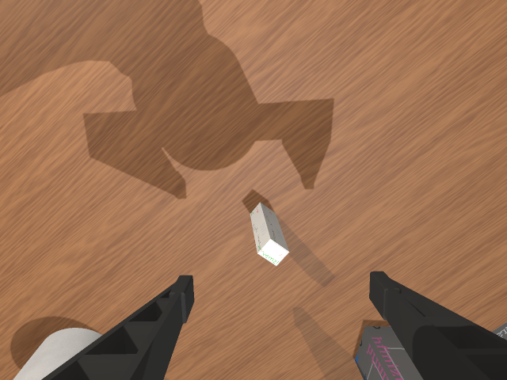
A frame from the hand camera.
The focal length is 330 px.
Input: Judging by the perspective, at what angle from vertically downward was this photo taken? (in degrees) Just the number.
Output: 21
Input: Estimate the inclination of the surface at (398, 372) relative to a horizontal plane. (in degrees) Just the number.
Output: 90
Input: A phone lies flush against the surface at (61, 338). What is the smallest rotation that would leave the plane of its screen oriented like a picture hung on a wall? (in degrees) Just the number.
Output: 5
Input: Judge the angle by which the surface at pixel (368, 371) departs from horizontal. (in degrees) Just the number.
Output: 90
